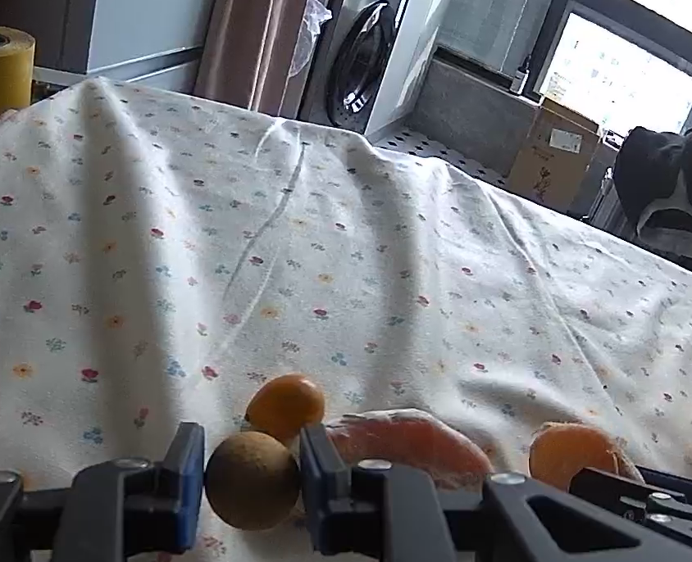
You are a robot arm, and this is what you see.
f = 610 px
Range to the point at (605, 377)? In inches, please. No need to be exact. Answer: 13 inches from the camera.
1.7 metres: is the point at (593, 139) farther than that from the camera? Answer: Yep
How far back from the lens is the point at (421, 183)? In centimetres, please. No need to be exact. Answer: Depth: 44 centimetres.
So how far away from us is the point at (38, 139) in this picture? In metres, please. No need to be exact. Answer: 0.32 metres or so.
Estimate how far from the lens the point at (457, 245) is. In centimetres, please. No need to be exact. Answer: Its depth is about 40 centimetres.
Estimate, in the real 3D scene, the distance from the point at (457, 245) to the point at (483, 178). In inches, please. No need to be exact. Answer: About 91 inches, straight-line.
